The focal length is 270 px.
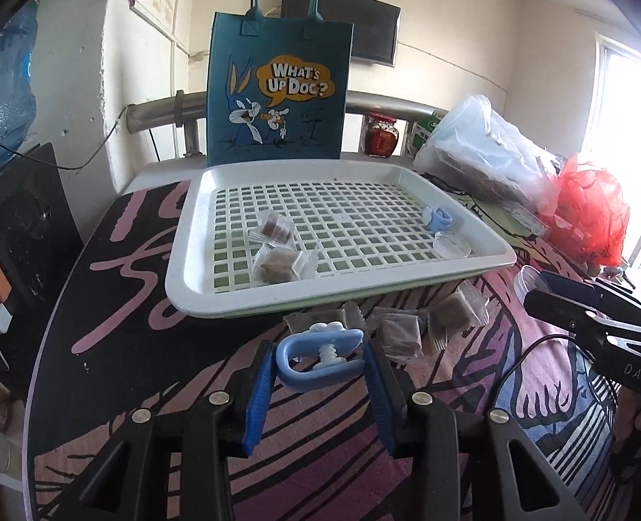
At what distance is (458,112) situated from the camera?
1.379ft

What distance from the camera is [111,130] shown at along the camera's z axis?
1.014ft

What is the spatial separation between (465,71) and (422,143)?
1791mm

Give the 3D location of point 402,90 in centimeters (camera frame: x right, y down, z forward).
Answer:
(56.4, -118.4, 153.0)

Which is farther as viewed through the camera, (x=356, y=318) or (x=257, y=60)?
(x=257, y=60)

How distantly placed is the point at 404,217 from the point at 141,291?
11.11 inches

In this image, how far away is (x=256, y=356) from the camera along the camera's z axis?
4.04 inches

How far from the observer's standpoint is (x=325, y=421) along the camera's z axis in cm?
12.6

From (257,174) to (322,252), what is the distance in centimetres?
17.2

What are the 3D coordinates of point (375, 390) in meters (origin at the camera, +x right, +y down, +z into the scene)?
(0.020, 0.048, 0.089)

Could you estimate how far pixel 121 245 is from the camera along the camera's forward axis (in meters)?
0.227

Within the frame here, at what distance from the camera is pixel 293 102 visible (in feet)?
1.399

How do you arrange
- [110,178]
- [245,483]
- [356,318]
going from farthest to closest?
[110,178]
[356,318]
[245,483]

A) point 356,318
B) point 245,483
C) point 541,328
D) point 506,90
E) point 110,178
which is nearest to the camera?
point 245,483

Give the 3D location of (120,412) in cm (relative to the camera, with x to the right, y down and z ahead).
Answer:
(-11.7, 8.6, 10.5)

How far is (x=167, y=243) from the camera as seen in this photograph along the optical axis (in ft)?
0.769

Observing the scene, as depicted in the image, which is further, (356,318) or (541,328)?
(541,328)

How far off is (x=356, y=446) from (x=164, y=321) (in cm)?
14.9

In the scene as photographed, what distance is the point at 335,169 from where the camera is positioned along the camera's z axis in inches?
14.40

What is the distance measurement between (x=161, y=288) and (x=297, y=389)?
0.487ft

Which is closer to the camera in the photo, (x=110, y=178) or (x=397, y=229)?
(x=397, y=229)

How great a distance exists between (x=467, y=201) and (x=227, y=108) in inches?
17.42

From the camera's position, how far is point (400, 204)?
331 millimetres
